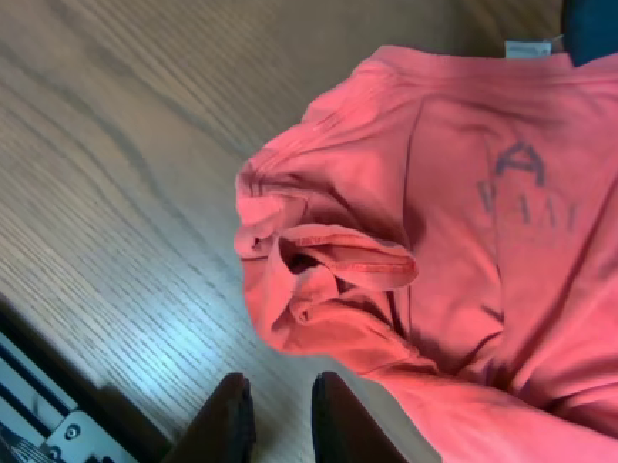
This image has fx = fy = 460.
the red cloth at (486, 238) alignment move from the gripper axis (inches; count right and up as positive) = [5.5, -2.7]
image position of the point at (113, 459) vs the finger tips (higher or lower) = lower
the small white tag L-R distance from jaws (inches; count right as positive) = 6.8
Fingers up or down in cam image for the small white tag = up
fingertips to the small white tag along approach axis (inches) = 11.1
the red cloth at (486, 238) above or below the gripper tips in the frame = above
